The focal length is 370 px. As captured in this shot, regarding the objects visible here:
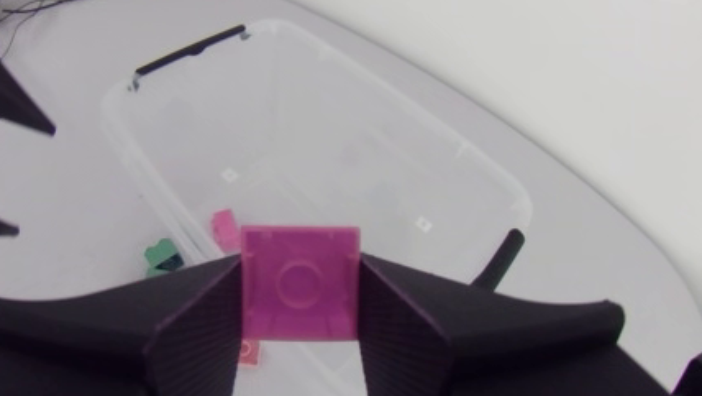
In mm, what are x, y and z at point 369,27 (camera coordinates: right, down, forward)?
(40, -305, 622)

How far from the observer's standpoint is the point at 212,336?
6.8 centimetres

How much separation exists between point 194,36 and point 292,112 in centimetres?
34.4

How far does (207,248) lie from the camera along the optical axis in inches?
7.26

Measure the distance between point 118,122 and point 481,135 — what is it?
482mm

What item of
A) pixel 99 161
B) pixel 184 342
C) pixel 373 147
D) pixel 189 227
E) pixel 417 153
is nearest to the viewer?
pixel 184 342

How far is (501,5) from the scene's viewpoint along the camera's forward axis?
45.8 centimetres

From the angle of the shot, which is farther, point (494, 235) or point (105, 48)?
point (105, 48)

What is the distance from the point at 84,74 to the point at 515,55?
0.687m

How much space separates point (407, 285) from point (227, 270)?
41 mm

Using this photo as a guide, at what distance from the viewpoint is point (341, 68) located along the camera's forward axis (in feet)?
0.979

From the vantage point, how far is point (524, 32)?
1.519 feet

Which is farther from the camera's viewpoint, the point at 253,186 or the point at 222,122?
the point at 253,186

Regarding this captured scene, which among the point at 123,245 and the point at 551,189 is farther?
the point at 551,189

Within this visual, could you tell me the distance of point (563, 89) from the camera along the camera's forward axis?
47.9cm

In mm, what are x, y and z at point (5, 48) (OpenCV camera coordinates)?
(-713, -298, 478)

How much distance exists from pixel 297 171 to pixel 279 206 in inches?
2.08

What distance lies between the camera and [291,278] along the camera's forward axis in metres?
0.098

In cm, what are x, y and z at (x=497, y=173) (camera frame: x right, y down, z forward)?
(10.5, -1.6, 25.2)

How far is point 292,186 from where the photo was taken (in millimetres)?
427

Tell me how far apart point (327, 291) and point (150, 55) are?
0.589 meters

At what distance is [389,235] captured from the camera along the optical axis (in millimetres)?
410

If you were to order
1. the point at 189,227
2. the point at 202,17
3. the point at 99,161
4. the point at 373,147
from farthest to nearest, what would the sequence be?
the point at 202,17
the point at 99,161
the point at 373,147
the point at 189,227
